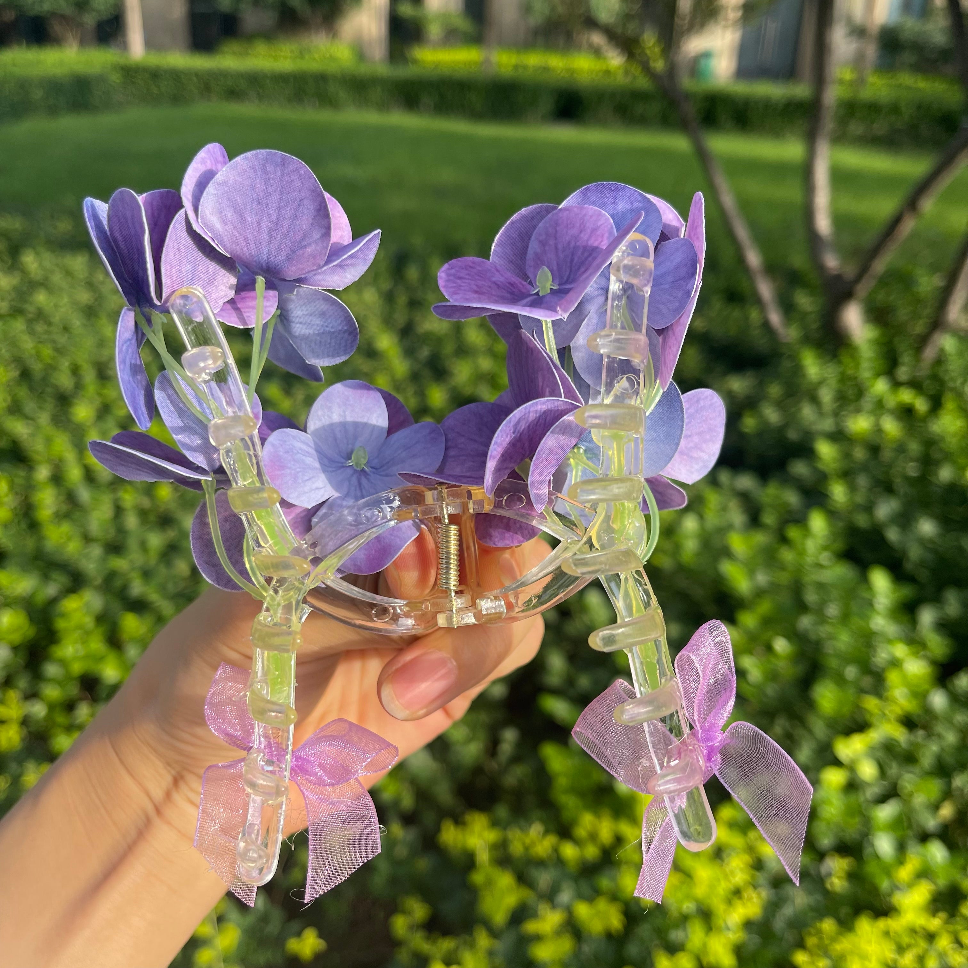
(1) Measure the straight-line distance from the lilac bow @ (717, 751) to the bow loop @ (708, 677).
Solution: 1.4 cm.
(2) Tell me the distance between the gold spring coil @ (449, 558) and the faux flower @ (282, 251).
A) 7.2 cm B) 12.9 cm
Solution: A
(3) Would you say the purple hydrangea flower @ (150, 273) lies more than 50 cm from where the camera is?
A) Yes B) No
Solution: B
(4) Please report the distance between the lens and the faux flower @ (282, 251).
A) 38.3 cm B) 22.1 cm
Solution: B
